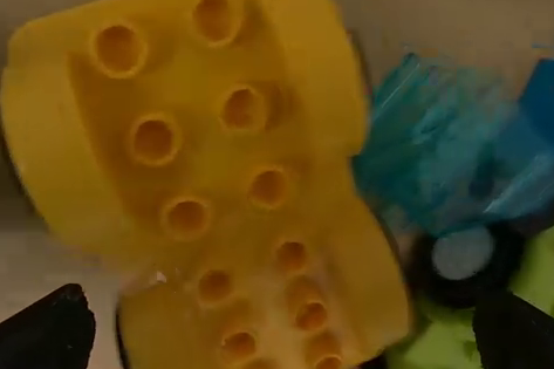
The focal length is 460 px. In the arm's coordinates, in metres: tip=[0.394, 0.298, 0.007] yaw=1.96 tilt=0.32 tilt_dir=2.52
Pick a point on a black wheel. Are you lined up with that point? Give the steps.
Black wheel: pixel (469, 264)
Spot straight below the gripper: (279, 306)
Error right in the image ~ 0.049 m
Error up in the image ~ 0.001 m
Image right, in the arm's axes = (cos(yaw), sin(yaw)) = (cos(1.96), sin(1.96)) = (-0.379, 0.925)
Image up, in the arm's axes = (-sin(yaw), cos(yaw)) = (-0.925, -0.379)
Move = error right * image right + error up * image up = 0.049 * (-0.379, 0.925) + 0.001 * (-0.925, -0.379) = (-0.019, 0.045) m
New position = tip + move = (0.394, 0.298) + (-0.019, 0.045) = (0.375, 0.343) m
Distance to move = sqrt((-0.019)**2 + 0.045**2) = 0.049 m
Lined up (within 0.02 m)? 0.049 >= 0.02, so no
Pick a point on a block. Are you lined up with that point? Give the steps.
Block: pixel (184, 115)
Spot straight below the gripper: (279, 306)
Error right in the image ~ -0.016 m
Error up in the image ~ 0.042 m
Image right, in the arm's axes = (cos(yaw), sin(yaw)) = (cos(1.96), sin(1.96)) = (-0.379, 0.925)
Image up, in the arm's axes = (-sin(yaw), cos(yaw)) = (-0.925, -0.379)
Move = error right * image right + error up * image up = -0.016 * (-0.379, 0.925) + 0.042 * (-0.925, -0.379) = (-0.033, -0.031) m
New position = tip + move = (0.394, 0.298) + (-0.033, -0.031) = (0.361, 0.267) m
Distance to move = sqrt((-0.033)**2 + (-0.031)**2) = 0.045 m
Lined up (within 0.02 m)? 0.045 >= 0.02, so no
